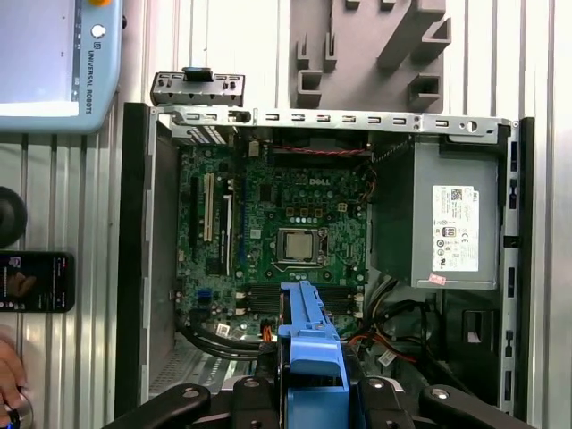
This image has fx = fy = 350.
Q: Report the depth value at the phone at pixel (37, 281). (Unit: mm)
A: Roughly 459 millimetres.
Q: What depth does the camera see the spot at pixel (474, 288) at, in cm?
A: Roughly 32 centimetres.
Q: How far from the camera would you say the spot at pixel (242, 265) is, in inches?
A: Roughly 18 inches.
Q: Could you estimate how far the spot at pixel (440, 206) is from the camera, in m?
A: Roughly 0.32 metres.
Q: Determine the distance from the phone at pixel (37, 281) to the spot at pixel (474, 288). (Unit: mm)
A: Roughly 517 millimetres.
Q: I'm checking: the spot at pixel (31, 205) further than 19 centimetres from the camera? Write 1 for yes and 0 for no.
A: 1
